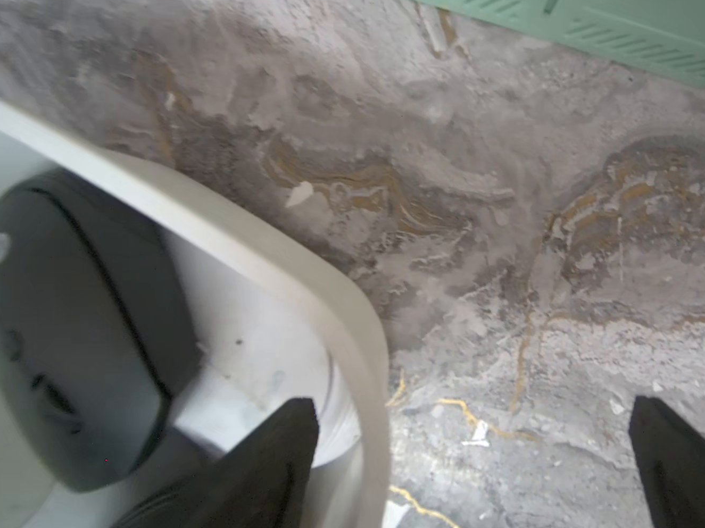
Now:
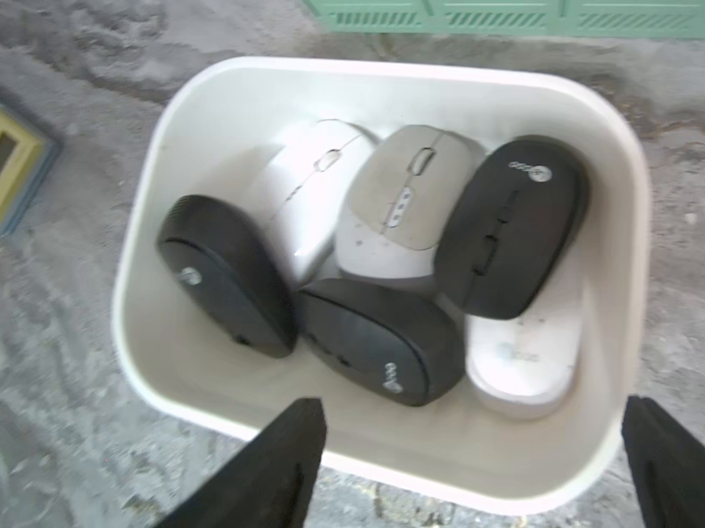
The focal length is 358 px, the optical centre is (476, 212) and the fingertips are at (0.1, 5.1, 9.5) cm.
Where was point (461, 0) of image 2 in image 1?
[614, 11]
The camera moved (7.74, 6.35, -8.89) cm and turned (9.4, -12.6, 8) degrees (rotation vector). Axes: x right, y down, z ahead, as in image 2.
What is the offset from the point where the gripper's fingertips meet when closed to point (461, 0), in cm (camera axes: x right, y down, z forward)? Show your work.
Match in image 1: (614, 11)
Lens distortion: small
Without the rotation = (614, 11) rotated by (-9.4, 12.6, -8) degrees = (670, 44)
Shift in x = 670 − 461 = 209 px
Pixels from centre = 670 − 476 = 194 px
Depth = (focal length × move right − pixels from centre × move ahead) ÷ shift = (358 × 7.74 − 194 × (-8.89)) ÷ 209 = (2770.92 − (-1724.66)) ÷ 209 = 4495.58 ÷ 209 = 21.5 cm
Right of the camera ≈ -0.9 cm
Down from the camera ≈ -11.9 cm
Offset = (right, down, depth) − fingertips = (-0.9, -11.9, 21.5) − (0.1, 5.1, 9.5) = (-1.0, -17.0, 12.0) cm
Would the fingertips close on that exact spot? no
